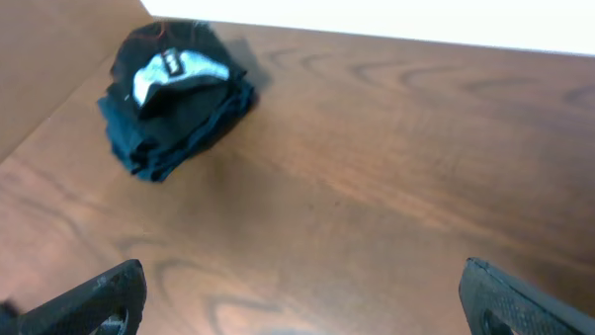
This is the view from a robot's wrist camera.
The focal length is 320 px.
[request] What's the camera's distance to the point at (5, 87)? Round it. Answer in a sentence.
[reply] The point at (5, 87) sits 29 in from the camera.
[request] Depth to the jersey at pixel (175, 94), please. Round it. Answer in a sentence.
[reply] The jersey at pixel (175, 94) appears at a camera distance of 21 in.
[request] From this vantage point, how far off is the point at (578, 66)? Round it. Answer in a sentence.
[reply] Relative to the camera, the point at (578, 66) sits at a depth of 18 in.
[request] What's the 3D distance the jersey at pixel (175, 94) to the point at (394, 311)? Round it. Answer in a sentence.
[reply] The 3D distance between the jersey at pixel (175, 94) and the point at (394, 311) comes to 18 in.
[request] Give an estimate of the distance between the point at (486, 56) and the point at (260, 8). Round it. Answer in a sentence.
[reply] The point at (486, 56) and the point at (260, 8) sit about 19 in from each other.
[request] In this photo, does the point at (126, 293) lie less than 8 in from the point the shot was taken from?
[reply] Yes.
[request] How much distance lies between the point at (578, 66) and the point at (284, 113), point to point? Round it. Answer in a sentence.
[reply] Measured point to point, the point at (578, 66) and the point at (284, 113) are 18 in apart.
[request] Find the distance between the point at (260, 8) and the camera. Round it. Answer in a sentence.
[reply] The scene depth at the point at (260, 8) is 29 in.
